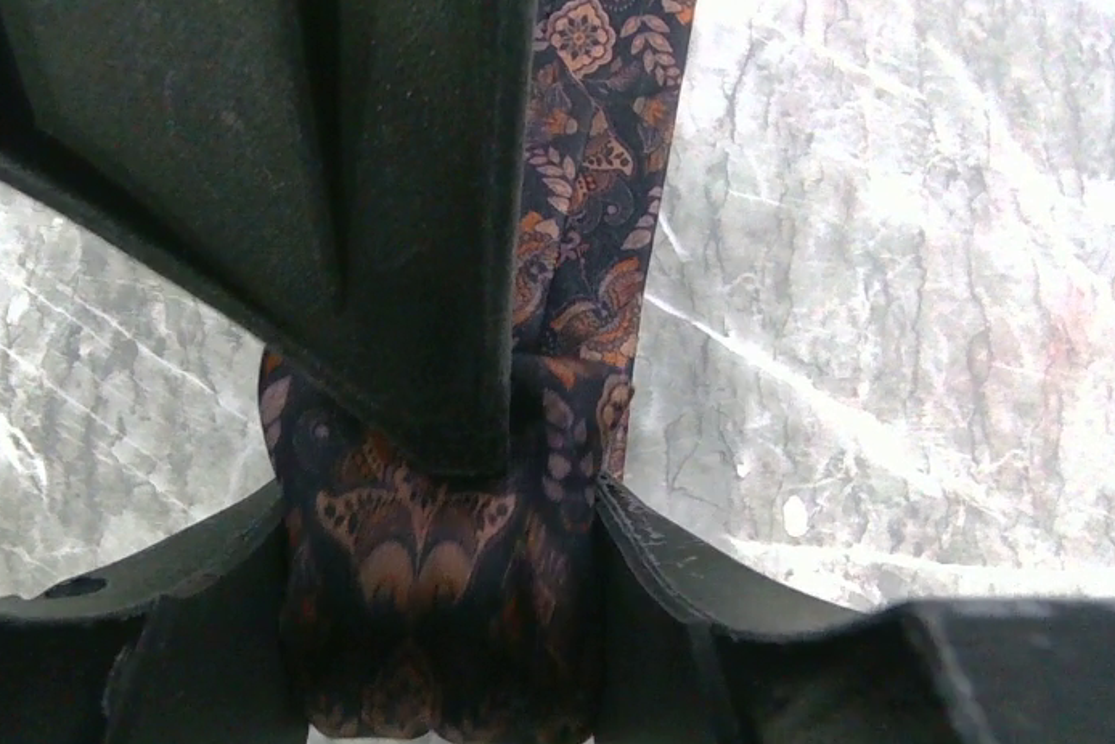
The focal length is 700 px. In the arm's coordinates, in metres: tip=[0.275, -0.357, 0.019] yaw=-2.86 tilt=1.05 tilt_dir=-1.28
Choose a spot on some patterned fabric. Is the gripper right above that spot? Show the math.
Patterned fabric: at (442, 605)
Where the gripper would land: (456, 464)
Offset right in the picture ≈ 0.002 m
Offset up in the picture ≈ -0.022 m
Picture right, in the arm's axes = (cos(yaw), sin(yaw)) = (cos(-2.86), sin(-2.86)) = (-0.961, -0.278)
Picture up, in the arm's axes = (-sin(yaw), cos(yaw)) = (0.278, -0.961)
Move = offset right * picture right + offset up * picture up = 0.002 * (-0.961, -0.278) + (-0.022) * (0.278, -0.961) = (-0.008, 0.021) m
Target = tip + move = (0.275, -0.357) + (-0.008, 0.021) = (0.267, -0.336) m
Distance to move = sqrt((-0.008)^2 + 0.021^2) = 0.022 m
Lined up (within 0.02 m)? 0.022 >= 0.02, so no
